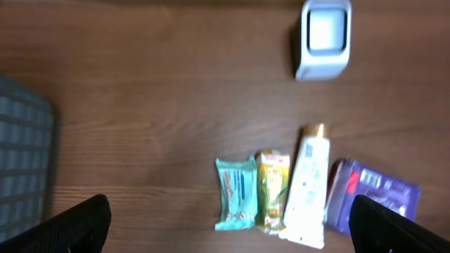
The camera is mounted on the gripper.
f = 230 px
Query: Operator question: is the packet at (236, 172) on the right of the gripper? Format: JSON
Result: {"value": true}
Query: After a 4 inches push forward along its pointing axis, is the end effector still shy of the packet at (236, 172)? Format: JSON
Result: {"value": true}
